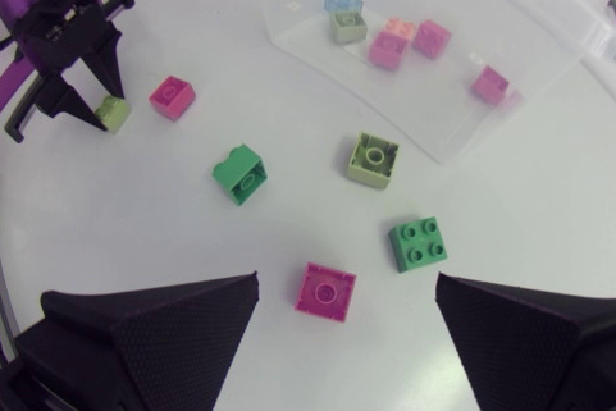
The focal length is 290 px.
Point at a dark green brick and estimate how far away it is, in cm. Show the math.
Position in the image: (419, 242)
Endpoints: (393, 250), (440, 237)
Size in the image = sqrt((440 - 393)^2 + (250 - 237)^2) = 49 px
Physical size ≈ 3.4 cm
Distance from the camera = focal length * physical size / size in the image = 290 * 3.4 / 49 = 20.1 cm
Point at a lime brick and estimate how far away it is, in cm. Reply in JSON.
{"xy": [372, 158], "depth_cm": 21.5}
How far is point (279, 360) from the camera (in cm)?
17.4
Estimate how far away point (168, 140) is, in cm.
21.6
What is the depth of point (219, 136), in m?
0.223
